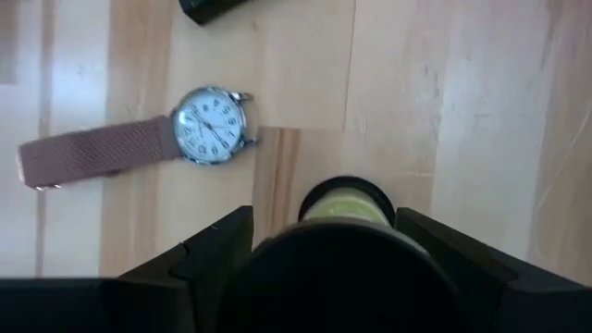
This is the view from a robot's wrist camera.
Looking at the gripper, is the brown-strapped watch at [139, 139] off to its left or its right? Left, I think.
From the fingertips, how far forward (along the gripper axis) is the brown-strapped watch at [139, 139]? 0.053 metres in the pointing direction.
